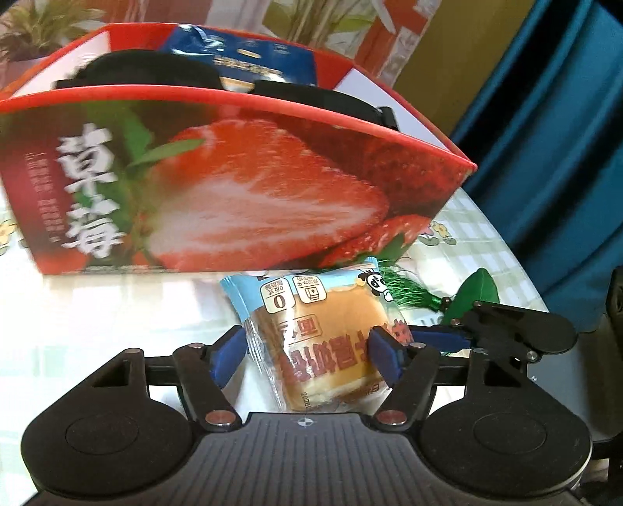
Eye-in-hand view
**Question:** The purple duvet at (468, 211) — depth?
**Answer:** The camera can't see the purple duvet from here.

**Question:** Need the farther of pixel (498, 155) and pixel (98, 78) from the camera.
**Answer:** pixel (498, 155)

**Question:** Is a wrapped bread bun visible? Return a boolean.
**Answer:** true

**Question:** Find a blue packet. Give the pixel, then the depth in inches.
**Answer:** (241, 51), 7.5 inches

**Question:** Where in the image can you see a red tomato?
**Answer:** This image doesn't seem to have a red tomato in it.

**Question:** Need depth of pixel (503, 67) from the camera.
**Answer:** ~18.3 inches

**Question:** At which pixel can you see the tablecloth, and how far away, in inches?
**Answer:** (96, 323), 5.7 inches

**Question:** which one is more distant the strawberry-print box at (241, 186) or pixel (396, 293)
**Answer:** pixel (396, 293)

